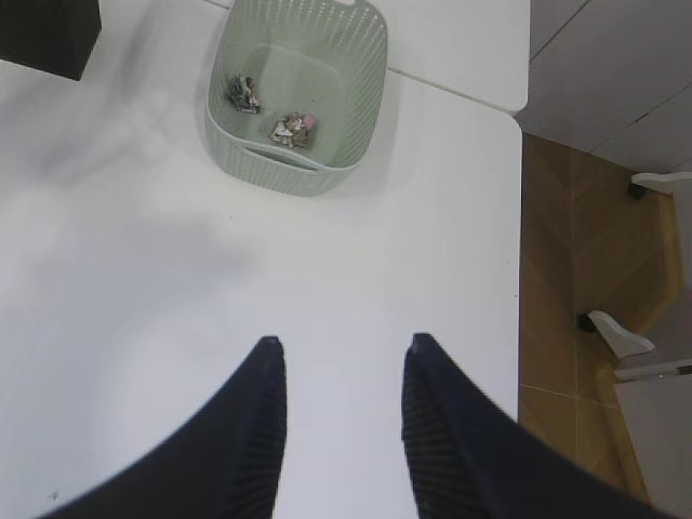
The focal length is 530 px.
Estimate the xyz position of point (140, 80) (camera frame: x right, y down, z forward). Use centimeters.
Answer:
(-20.8, -15.8, 53.3)

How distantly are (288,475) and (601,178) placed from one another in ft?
4.955

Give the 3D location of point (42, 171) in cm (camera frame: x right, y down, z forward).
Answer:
(-27.0, -6.0, 47.2)

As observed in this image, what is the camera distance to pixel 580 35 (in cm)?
127.7

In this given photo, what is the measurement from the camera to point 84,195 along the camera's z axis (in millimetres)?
476

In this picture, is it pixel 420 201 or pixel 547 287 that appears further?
pixel 547 287

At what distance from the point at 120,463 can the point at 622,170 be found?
169.0 cm

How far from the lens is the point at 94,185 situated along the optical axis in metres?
0.482

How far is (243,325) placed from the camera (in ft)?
1.565

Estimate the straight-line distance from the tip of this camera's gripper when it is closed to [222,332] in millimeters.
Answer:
370

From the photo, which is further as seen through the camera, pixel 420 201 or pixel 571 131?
pixel 571 131

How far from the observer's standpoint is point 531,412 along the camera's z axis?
130.0 centimetres

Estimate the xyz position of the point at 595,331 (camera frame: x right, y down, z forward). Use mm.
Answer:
(656, 246, 1421)

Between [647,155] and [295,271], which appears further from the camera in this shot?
[647,155]

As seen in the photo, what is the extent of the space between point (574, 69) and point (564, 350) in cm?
72.7

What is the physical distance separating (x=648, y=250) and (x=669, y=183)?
0.230 metres

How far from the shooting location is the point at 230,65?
21.22 inches

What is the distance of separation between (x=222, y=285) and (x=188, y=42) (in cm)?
27.0

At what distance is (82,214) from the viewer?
469 millimetres

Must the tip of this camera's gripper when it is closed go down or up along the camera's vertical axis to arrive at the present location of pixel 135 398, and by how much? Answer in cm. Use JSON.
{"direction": "down", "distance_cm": 10.3}

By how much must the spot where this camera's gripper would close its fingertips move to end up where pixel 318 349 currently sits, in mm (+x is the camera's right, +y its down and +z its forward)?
(-27, 77, 369)

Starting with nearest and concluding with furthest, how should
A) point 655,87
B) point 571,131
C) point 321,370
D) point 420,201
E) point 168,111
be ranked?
point 321,370
point 168,111
point 420,201
point 655,87
point 571,131

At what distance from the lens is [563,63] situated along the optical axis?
1366mm

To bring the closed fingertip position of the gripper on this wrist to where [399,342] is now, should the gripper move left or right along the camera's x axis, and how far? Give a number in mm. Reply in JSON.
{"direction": "right", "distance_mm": 51}

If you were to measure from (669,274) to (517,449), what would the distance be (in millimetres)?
1787

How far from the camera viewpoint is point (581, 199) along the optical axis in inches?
62.70

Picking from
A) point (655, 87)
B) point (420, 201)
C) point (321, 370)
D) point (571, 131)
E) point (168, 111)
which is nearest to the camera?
point (321, 370)
